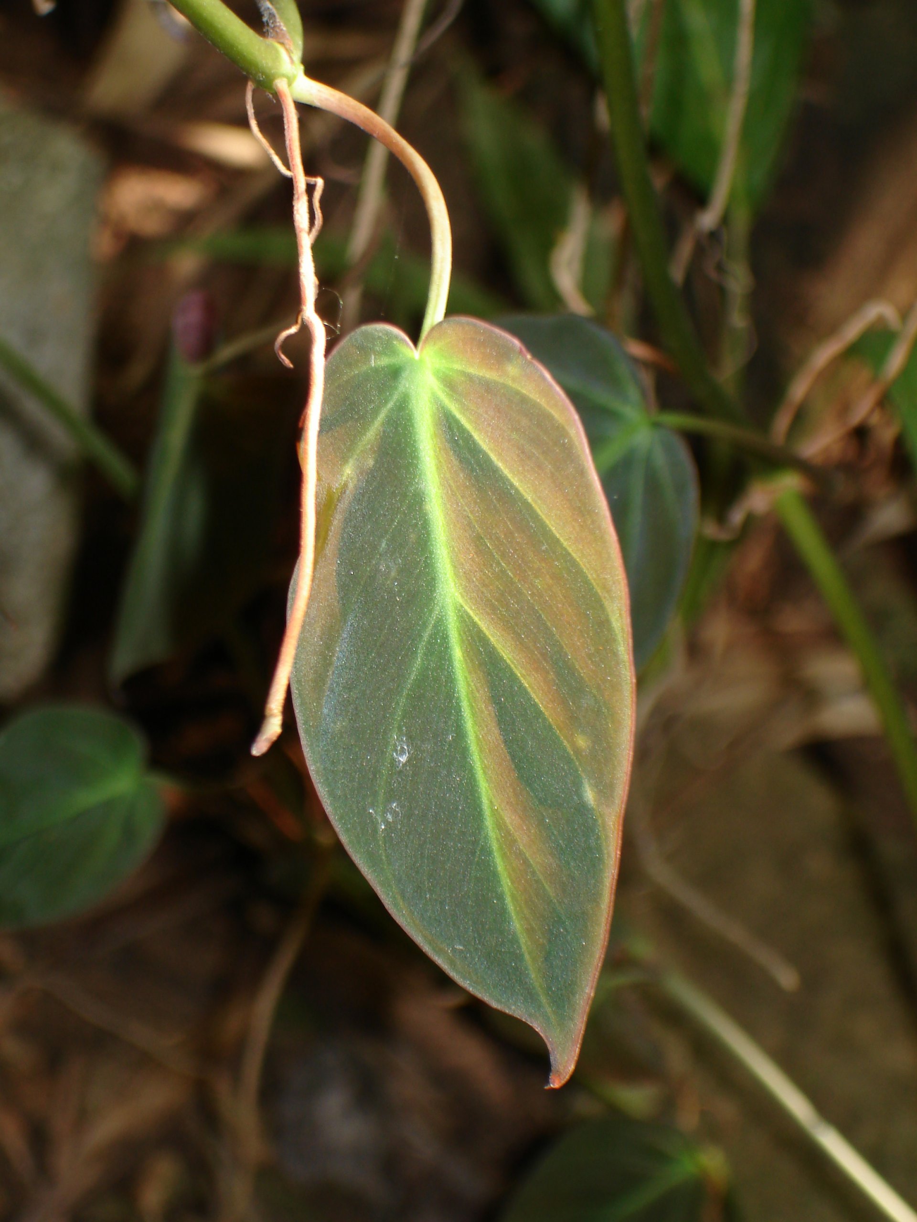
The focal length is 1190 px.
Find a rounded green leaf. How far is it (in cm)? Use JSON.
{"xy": [470, 666], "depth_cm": 11.8}
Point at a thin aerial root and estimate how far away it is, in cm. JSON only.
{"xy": [311, 412], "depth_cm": 10.3}
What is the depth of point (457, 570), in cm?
11.8
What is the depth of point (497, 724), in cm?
11.7
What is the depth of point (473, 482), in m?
0.118
